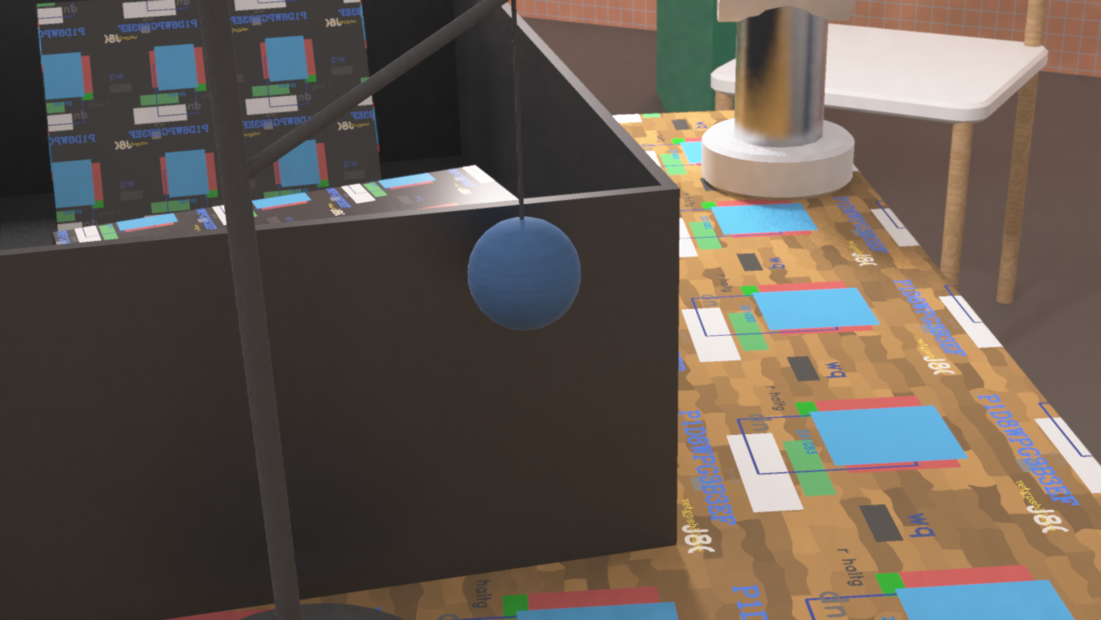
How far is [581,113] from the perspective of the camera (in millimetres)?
714

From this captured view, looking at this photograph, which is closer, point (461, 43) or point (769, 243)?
point (769, 243)

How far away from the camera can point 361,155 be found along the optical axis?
0.94 meters

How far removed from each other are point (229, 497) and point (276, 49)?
0.44 m

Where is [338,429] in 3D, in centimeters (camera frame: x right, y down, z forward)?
(-8.7, 4.9, 58.7)

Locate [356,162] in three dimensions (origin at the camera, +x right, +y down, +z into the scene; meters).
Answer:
(-0.128, -0.097, 0.943)

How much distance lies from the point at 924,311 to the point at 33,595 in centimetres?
53.8

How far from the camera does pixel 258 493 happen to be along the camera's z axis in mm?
591

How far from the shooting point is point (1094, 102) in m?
3.67

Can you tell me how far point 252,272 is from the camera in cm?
46.4

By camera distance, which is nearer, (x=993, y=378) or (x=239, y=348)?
(x=239, y=348)

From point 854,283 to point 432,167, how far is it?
0.38 metres

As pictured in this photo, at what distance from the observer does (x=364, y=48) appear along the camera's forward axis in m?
0.96

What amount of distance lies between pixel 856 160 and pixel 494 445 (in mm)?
2809

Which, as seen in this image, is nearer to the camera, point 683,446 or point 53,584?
point 53,584

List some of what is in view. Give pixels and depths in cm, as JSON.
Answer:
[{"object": "box", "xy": [160, 106], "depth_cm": 92.7}]

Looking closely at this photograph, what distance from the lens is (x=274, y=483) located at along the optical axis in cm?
49.5

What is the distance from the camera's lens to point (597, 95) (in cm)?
386.5
